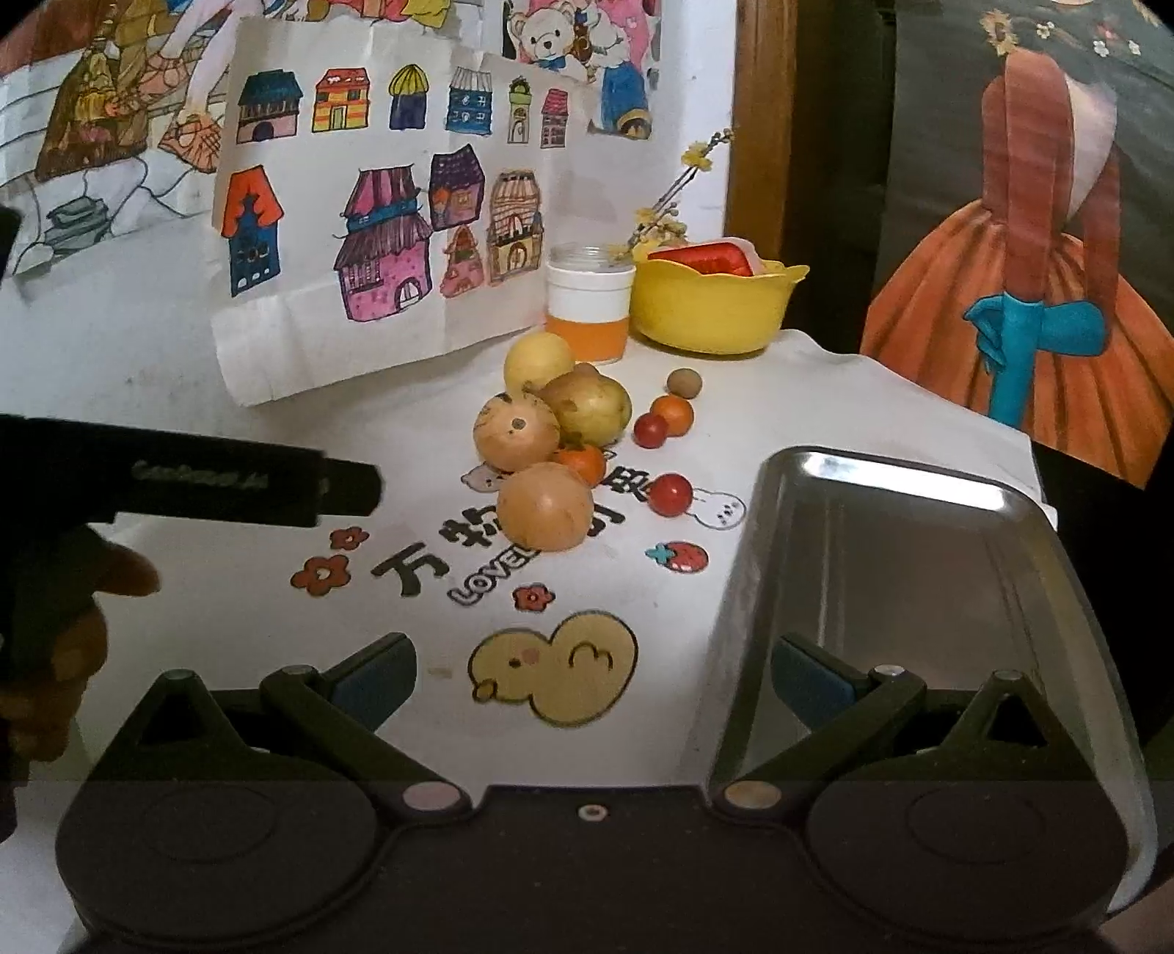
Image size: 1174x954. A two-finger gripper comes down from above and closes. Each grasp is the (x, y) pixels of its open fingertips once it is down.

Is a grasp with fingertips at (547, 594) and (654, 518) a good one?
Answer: No

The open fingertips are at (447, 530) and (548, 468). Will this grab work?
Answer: No

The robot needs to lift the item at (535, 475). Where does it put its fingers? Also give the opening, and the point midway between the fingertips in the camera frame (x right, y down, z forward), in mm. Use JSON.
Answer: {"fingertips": [[488, 497], [597, 556]], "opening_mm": 76, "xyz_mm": [-27, 9, 279]}

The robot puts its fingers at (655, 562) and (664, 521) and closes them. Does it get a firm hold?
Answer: No

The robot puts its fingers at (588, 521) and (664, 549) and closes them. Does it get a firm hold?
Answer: No

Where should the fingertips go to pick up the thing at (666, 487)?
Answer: [[631, 492], [704, 513]]

